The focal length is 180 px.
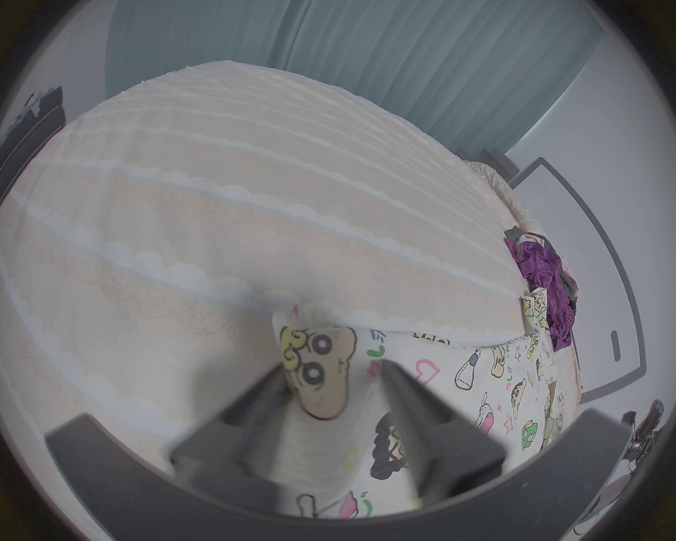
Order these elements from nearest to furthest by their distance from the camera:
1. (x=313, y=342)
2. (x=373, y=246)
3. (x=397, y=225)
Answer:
(x=313, y=342) < (x=373, y=246) < (x=397, y=225)

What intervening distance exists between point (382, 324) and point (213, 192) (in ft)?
0.534

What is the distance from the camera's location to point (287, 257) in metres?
0.121

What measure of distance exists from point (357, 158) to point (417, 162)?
220 mm

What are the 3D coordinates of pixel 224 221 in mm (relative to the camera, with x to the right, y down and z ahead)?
(-79, -35, 115)

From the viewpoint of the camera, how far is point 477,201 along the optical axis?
451 millimetres

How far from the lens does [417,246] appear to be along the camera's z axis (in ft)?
0.618

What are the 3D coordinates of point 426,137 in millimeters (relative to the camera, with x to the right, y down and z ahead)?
(408, -611, 674)

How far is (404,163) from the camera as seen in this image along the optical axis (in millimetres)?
318

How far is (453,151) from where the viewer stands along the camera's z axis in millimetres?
1158

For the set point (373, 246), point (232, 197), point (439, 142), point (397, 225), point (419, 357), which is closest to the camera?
point (419, 357)

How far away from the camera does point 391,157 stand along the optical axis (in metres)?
0.305

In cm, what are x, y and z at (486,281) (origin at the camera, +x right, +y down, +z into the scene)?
(22.3, 1.6, 22.7)

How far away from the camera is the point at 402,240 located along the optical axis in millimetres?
182

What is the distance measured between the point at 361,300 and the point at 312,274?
0.126 ft

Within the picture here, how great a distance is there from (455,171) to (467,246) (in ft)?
1.583

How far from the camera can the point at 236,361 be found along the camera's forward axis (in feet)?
0.263

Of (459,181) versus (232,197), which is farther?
(459,181)

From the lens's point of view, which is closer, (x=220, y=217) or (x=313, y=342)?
(x=313, y=342)

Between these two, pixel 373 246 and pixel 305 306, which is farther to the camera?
pixel 373 246

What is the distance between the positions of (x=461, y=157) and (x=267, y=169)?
168.2 cm

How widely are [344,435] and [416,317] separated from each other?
0.333 ft

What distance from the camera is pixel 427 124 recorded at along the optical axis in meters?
0.968
